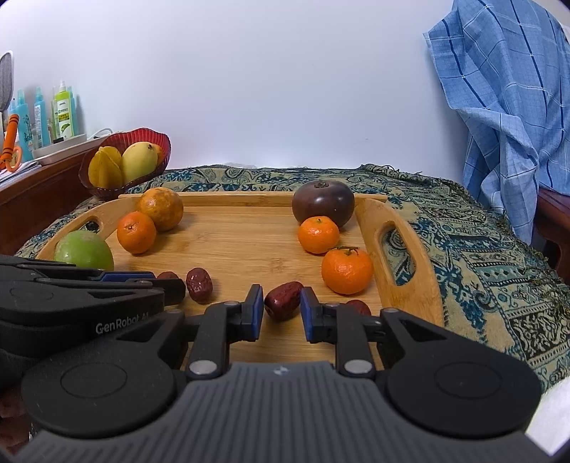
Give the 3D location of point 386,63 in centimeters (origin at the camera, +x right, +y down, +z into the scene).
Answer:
(26.1, -41.3, 53.8)

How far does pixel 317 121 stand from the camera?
2.065 ft

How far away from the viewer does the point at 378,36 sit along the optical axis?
0.507 meters

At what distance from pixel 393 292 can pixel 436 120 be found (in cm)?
62.3

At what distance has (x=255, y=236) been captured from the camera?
0.274 metres

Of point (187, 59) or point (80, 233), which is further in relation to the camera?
point (187, 59)

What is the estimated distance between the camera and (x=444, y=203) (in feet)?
1.292

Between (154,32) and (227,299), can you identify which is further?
(154,32)

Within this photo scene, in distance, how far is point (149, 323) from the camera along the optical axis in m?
0.078

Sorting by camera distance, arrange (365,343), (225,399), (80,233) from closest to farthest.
(225,399)
(365,343)
(80,233)

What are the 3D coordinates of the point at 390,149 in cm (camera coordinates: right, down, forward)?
(28.6, -20.6, 64.0)

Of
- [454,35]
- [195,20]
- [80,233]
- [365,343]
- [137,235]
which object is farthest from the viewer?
[195,20]

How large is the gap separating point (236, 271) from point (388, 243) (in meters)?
0.150

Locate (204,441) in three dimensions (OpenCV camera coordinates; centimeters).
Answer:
(-1.4, 3.8, 3.4)

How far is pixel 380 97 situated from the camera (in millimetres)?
583

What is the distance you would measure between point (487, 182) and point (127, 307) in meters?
0.696

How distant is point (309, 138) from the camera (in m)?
0.650

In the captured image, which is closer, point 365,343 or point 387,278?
point 365,343

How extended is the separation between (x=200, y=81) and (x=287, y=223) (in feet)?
1.761

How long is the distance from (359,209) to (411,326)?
0.242 m

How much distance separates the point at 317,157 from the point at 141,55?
59.9 cm

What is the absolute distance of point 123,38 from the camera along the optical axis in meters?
0.534

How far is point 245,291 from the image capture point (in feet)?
0.662
